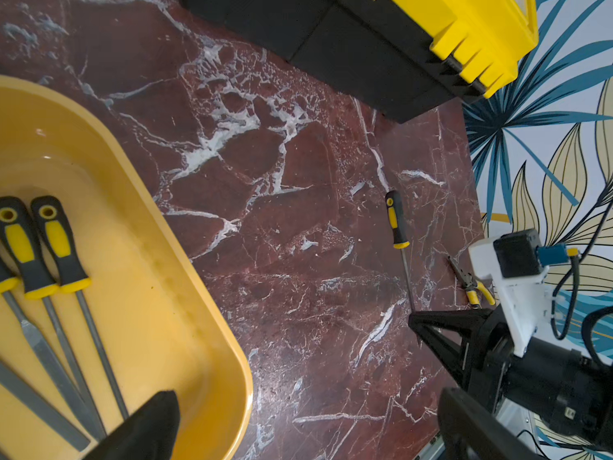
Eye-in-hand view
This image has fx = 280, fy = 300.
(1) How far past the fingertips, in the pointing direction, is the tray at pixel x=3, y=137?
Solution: Close to 12 cm.
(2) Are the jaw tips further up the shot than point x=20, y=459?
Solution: Yes.
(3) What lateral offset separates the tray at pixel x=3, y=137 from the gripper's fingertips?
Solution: Best guess: 19 cm left.
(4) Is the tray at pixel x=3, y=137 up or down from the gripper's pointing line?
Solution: Move the gripper up.
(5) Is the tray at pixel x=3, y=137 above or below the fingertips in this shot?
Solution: The tray at pixel x=3, y=137 appears above the fingertips in the shot.
